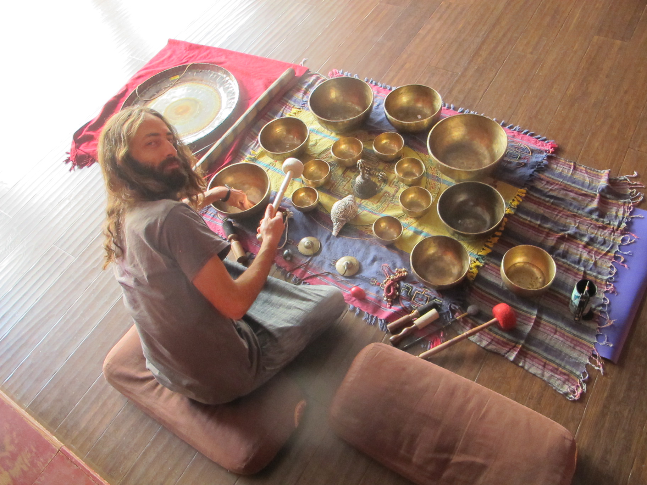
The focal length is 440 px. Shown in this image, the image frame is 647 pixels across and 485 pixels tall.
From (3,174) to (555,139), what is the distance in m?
3.34

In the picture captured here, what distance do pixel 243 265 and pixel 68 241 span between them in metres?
1.22

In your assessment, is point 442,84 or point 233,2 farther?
point 233,2

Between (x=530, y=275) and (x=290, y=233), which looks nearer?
(x=530, y=275)

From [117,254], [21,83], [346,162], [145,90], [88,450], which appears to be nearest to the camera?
[117,254]

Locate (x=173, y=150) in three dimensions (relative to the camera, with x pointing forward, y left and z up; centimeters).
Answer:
(136, 46, 28)

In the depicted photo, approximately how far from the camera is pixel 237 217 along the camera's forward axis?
2125 millimetres

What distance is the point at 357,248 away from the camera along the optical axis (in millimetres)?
2012

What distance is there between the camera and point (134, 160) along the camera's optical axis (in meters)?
1.29

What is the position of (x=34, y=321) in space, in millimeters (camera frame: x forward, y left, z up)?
(2225, 1467, -400)

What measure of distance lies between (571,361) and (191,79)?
266 cm

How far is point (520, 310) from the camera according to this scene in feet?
5.68

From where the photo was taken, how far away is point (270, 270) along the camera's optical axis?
2.04m

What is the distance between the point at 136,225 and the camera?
4.02 feet

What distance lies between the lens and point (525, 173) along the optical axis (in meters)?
2.04

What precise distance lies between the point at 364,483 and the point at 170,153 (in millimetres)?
1299

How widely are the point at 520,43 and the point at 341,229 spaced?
1614 mm

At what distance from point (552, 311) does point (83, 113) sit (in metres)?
3.19

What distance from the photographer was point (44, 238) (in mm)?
2521

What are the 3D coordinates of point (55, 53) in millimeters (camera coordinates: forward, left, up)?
(3633, 2220, 1564)

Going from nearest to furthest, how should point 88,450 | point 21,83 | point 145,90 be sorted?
point 88,450, point 145,90, point 21,83

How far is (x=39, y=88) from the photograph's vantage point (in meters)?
3.40

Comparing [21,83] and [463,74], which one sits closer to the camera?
[463,74]
